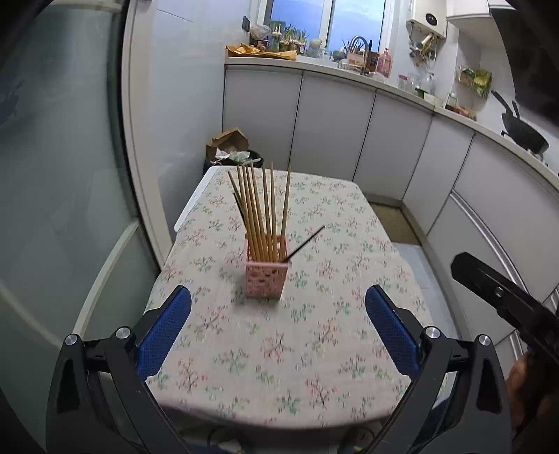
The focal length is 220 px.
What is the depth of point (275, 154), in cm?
117.9
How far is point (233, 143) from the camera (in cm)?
103.0
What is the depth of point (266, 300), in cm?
39.3
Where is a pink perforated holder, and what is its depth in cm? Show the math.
Position in the image: (265, 276)
Edge pixels: (245, 268), (287, 270)
Span in pixels = sqrt((287 - 245)^2 + (270 - 268)^2) = 42 px
Real span ≈ 6.9 cm
Depth = focal length * real span / span in pixels = 220 * 6.9 / 42 = 36.1 cm
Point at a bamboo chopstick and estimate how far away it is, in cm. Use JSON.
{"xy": [272, 196], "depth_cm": 37.8}
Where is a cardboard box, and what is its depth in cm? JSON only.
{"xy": [230, 140], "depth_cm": 100.3}
